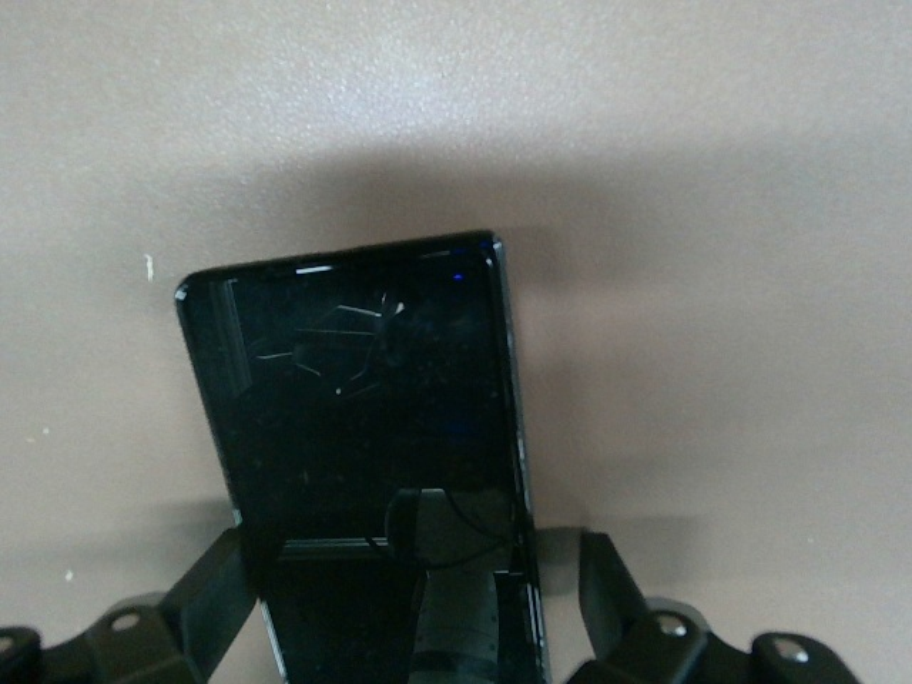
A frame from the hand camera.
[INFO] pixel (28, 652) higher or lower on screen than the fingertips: Lower.
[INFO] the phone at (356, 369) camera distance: 4.6 inches.
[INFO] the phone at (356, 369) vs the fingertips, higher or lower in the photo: Higher.
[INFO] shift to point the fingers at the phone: Left 0.4 inches and up 2.3 inches.
